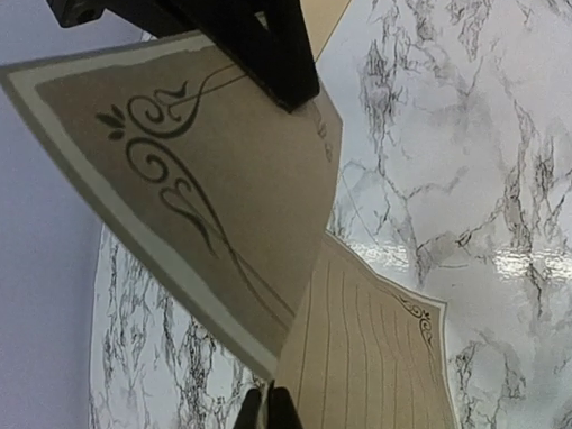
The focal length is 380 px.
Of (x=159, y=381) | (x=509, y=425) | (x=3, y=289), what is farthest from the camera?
(x=3, y=289)

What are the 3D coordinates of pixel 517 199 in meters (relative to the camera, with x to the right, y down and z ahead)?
(0.168, -0.010, 0.241)

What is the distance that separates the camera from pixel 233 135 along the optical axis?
0.088 meters

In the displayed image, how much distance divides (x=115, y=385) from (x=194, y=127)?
589 mm

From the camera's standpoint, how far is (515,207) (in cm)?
24.2

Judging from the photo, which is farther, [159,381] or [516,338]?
[159,381]

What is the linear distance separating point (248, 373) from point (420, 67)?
1.102 ft

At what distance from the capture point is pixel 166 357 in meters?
0.452

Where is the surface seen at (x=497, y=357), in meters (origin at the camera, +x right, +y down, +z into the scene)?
(0.152, 0.103, 0.232)

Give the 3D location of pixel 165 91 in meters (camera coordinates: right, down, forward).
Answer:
(-0.026, -0.027, 0.076)

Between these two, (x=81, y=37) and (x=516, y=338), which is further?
(x=81, y=37)

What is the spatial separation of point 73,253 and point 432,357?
1.955 feet

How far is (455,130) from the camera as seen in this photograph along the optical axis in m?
0.277

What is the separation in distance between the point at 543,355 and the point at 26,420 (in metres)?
0.757

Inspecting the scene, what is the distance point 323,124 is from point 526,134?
20.6 cm

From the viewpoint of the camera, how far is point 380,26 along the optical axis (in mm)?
331

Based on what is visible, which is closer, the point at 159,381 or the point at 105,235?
the point at 159,381

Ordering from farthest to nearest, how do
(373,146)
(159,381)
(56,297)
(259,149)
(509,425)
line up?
(56,297) → (159,381) → (373,146) → (509,425) → (259,149)

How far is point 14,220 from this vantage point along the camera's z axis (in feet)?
1.680

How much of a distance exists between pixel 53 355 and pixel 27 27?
0.586 m

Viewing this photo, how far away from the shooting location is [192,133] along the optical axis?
7.9 centimetres

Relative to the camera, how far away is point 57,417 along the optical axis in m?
0.552

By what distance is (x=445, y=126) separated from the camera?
28.2 cm
